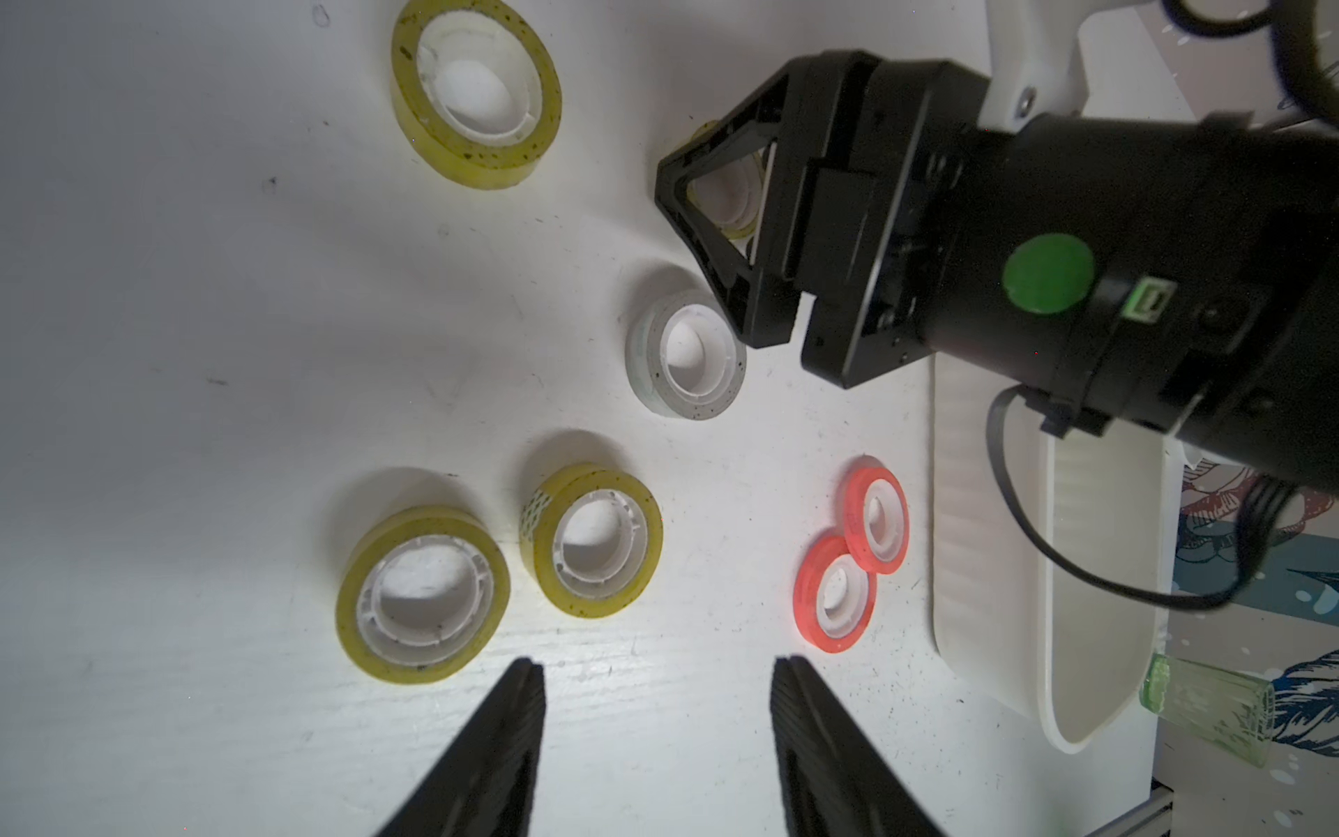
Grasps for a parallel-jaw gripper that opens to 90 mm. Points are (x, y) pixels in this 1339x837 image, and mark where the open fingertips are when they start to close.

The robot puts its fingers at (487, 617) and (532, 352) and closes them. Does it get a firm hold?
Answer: No

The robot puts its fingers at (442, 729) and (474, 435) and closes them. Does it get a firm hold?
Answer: Yes

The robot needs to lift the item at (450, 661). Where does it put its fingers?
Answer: [[405, 441], [428, 724]]

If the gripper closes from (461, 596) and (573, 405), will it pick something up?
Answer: No

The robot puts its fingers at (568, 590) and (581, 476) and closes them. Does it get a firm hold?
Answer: No

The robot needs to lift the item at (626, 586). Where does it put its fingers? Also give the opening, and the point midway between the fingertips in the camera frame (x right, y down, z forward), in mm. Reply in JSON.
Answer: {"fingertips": [[481, 468], [673, 586]], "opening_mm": 89, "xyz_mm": [-28, 42, 172]}

